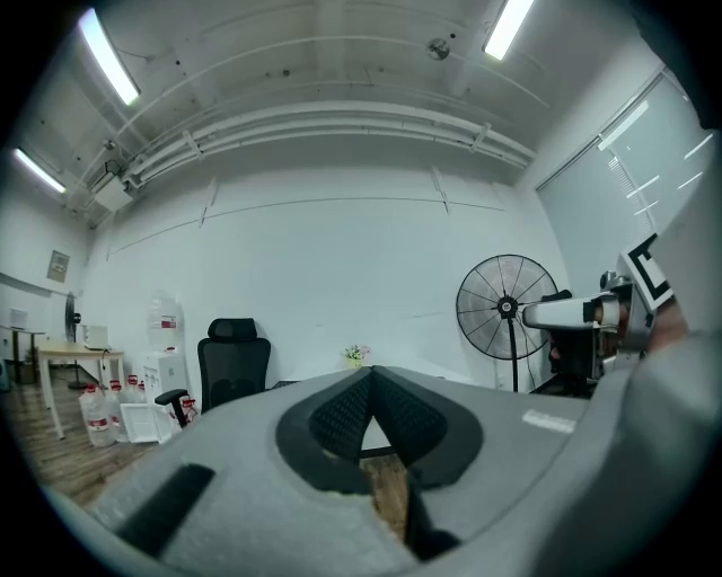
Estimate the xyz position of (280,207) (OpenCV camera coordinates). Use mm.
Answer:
(-738, -696, 1345)

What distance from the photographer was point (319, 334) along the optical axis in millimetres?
1158

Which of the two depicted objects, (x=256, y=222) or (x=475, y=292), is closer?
(x=475, y=292)

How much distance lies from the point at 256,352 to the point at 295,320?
34.7 cm

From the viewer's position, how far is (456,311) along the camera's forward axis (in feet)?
4.205

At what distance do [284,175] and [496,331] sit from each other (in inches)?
92.16

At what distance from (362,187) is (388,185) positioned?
0.847ft

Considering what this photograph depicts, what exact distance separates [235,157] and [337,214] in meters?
1.635

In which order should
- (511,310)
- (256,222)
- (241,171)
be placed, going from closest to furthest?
(511,310), (256,222), (241,171)

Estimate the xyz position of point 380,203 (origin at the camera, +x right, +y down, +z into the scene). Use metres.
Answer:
(0.155, -0.746, 1.436)

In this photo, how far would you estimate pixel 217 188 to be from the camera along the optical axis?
1.346m

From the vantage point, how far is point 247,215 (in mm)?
1304

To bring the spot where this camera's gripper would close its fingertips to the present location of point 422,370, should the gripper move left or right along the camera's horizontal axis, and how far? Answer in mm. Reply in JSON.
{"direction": "right", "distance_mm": 433}

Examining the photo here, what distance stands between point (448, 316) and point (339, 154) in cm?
191.7

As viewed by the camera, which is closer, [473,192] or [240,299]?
[240,299]

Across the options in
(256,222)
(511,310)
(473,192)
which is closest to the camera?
(511,310)

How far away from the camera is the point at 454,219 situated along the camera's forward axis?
1479 mm

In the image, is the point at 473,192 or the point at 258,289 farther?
the point at 473,192

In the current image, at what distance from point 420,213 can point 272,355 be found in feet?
5.577

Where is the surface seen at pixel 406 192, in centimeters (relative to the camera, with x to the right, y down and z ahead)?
(41.7, -91.2, 149.6)

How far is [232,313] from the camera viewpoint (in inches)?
44.15

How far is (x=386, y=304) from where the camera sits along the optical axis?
124.4cm

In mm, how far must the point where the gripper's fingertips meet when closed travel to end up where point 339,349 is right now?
1123

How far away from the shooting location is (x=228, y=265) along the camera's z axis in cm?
119.7

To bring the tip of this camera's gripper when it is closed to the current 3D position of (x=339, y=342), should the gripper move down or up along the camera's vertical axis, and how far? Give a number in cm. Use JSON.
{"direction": "down", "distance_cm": 34.2}

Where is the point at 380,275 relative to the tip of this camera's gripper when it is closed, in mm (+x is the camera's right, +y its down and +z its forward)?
(123, -135, 1178)

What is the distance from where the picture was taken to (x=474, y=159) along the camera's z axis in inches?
70.06
